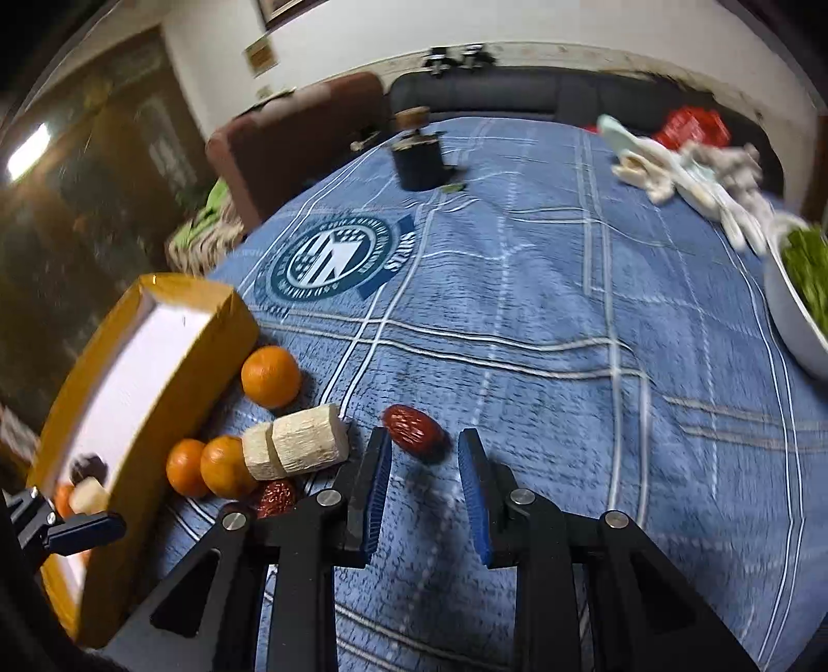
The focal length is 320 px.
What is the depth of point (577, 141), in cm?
33.5
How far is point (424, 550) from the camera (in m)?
0.113
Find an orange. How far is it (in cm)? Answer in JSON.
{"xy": [271, 376], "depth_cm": 15.4}
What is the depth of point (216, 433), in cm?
16.7
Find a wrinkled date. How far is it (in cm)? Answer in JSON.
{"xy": [412, 430], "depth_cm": 13.3}
